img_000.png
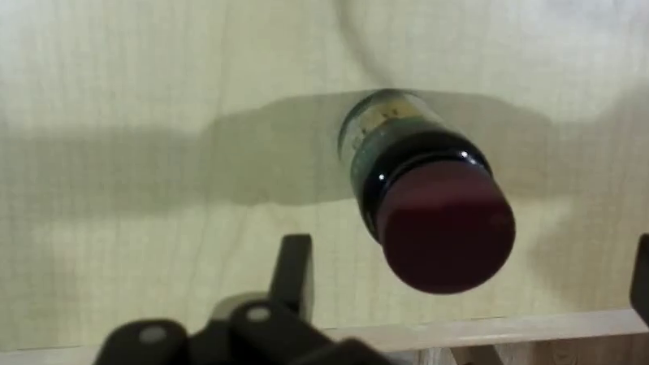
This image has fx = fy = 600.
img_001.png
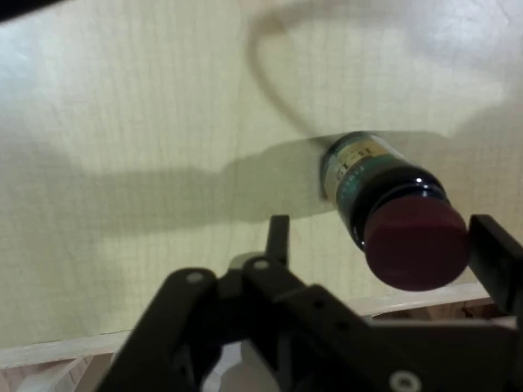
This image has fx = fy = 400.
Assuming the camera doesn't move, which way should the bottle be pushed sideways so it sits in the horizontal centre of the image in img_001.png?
left

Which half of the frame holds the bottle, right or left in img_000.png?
right

